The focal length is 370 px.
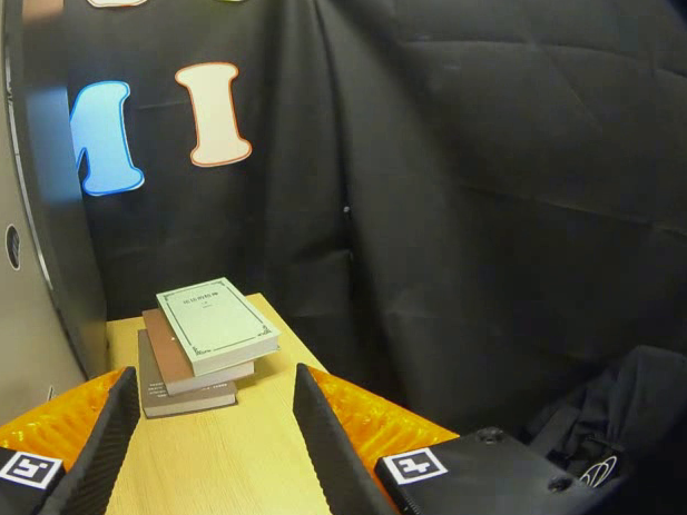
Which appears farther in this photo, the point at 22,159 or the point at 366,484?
the point at 22,159

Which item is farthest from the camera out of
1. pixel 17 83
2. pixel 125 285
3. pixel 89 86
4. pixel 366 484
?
pixel 125 285

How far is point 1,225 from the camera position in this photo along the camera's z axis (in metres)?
0.200

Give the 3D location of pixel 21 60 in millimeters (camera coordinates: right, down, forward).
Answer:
(-302, -232, 195)

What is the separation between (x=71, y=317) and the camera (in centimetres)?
34.0

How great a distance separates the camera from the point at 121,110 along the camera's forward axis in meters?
0.718

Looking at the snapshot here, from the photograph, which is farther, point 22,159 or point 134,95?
point 134,95

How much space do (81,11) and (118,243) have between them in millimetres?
782

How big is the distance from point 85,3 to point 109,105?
372 mm

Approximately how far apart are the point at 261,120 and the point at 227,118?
10.0cm

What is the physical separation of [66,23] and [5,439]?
1078mm

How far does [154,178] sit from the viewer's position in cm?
83.1

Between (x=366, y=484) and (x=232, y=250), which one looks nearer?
(x=366, y=484)

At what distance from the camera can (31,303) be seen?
0.834 ft

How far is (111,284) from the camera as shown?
859mm

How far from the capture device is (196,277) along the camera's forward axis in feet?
3.227

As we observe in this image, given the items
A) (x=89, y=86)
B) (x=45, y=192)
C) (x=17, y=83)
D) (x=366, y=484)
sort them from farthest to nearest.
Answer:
(x=89, y=86) → (x=45, y=192) → (x=17, y=83) → (x=366, y=484)

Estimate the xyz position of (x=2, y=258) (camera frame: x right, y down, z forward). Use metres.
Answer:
(-0.277, 0.008, 0.197)

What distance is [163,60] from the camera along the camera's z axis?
73.0cm

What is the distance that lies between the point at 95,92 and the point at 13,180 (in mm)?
645

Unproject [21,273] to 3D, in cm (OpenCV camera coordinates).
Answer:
(-30.2, 2.6, 24.0)

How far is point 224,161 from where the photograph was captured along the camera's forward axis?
901 millimetres

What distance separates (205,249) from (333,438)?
961mm
